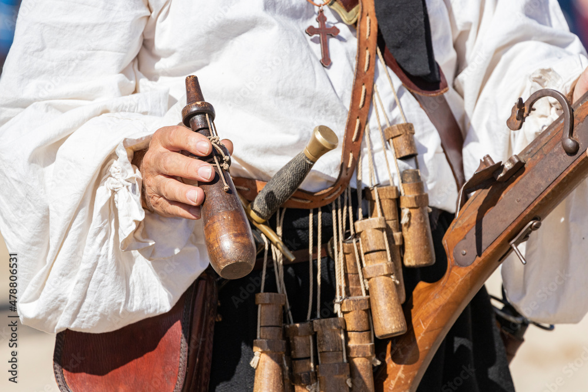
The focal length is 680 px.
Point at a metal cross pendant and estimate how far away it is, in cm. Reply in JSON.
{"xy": [323, 36], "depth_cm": 88.3}
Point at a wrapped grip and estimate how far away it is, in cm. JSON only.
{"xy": [292, 174], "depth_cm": 75.9}
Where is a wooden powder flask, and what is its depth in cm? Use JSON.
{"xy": [219, 201], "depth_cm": 64.7}
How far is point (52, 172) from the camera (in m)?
0.765
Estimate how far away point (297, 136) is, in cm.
83.3
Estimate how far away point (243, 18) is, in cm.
83.5
